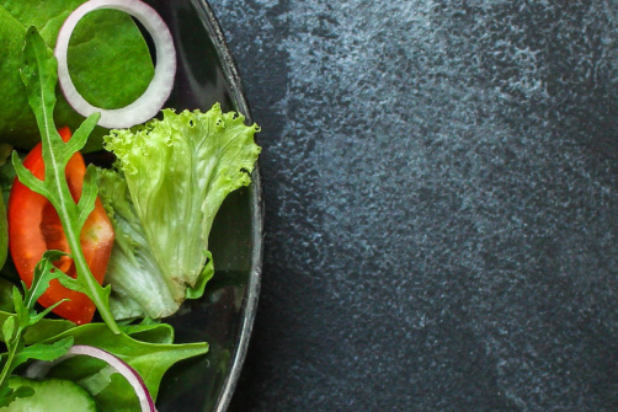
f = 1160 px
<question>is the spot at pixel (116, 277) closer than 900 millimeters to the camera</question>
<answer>Yes</answer>
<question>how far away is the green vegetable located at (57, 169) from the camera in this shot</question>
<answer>12.7 inches</answer>
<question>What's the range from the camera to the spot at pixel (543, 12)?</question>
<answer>14.8 inches</answer>
